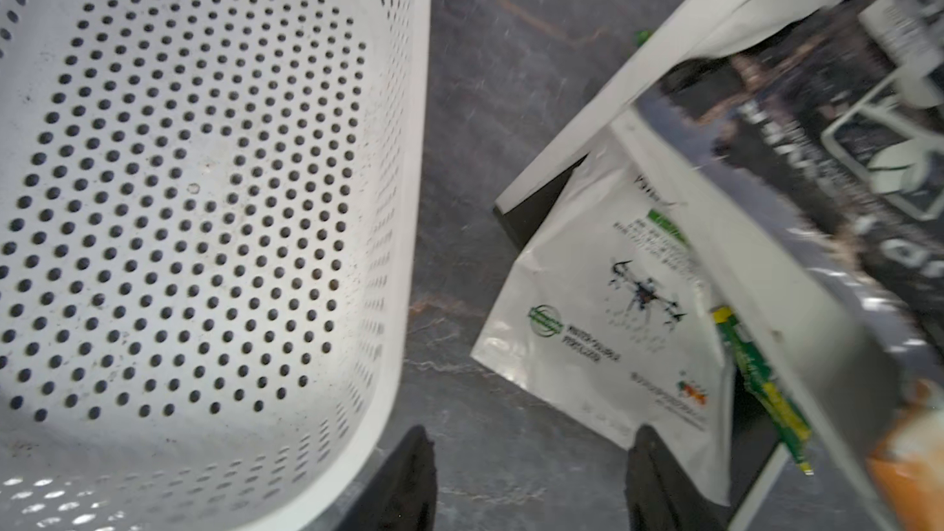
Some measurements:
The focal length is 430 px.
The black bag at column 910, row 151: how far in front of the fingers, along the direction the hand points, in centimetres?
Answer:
12.2 cm
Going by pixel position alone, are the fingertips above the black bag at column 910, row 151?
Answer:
no
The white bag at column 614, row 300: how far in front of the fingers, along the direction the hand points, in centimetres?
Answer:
19.5 cm
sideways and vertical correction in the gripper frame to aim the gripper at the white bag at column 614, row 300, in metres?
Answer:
0.062 m right, 0.112 m down
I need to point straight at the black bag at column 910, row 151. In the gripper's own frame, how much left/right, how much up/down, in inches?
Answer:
6.6 in right, 0.9 in up
